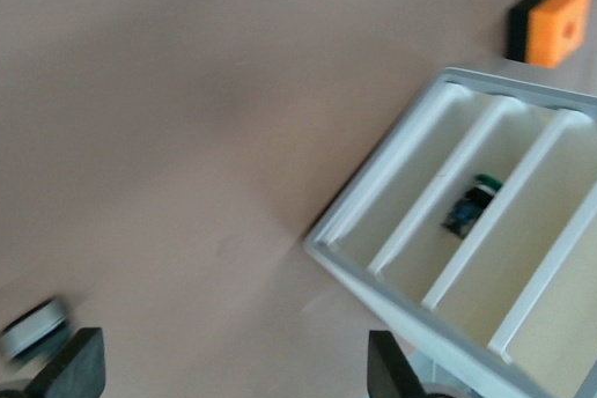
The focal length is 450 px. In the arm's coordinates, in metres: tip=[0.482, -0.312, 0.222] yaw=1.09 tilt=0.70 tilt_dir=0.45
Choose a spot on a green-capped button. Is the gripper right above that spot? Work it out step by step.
Green-capped button: pixel (471, 207)
Spot straight below the gripper: (74, 155)
Gap right in the picture ≈ 0.400 m
Gap up in the picture ≈ -0.141 m
Picture right, in the arm's axes = (cos(yaw), sin(yaw)) = (cos(1.09), sin(1.09)) = (0.462, 0.887)
Picture up, in the arm's axes = (-sin(yaw), cos(yaw)) = (-0.887, 0.462)
Move = gap right × picture right + gap up × picture up = 0.400 × (0.462, 0.887) + (-0.141) × (-0.887, 0.462) = (0.310, 0.290) m
Goal = tip + move = (0.482, -0.312) + (0.310, 0.290) = (0.792, -0.022) m
Length of the move = √(0.310² + 0.290²) = 0.424 m
Lined up (within 0.02 m)? 0.424 ≥ 0.02, so no
